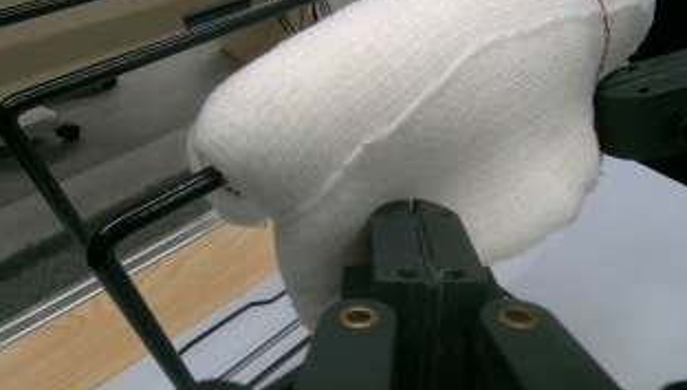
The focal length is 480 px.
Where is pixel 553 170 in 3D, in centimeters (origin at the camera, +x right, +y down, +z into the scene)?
(6.3, -0.7, 14.0)

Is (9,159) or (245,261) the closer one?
(245,261)

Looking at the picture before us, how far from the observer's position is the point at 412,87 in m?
0.097

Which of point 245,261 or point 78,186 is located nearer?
point 245,261

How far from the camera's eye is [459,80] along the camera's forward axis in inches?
4.65

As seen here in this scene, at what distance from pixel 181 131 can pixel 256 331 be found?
138.4 centimetres

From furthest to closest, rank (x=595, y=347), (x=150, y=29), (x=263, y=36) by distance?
(x=263, y=36) > (x=150, y=29) > (x=595, y=347)

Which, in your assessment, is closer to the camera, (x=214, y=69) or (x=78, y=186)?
(x=78, y=186)

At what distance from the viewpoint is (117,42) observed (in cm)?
125.2

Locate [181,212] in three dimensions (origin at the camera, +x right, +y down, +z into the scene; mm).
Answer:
(-446, 50, 1337)

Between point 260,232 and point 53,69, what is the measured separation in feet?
3.312

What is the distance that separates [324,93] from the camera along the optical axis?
0.091m

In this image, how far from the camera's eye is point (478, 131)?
0.368 ft

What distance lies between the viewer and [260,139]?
0.089 meters

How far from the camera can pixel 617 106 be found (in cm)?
13.8

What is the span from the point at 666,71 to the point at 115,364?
38.8cm

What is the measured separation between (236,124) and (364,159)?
26 mm

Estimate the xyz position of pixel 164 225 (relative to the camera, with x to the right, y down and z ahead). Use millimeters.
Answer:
(-483, 84, 1306)

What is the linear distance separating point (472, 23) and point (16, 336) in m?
1.271

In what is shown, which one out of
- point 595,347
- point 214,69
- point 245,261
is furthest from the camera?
point 214,69

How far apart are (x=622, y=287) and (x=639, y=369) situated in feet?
0.238

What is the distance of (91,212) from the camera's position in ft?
4.431

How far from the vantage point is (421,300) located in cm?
7.5
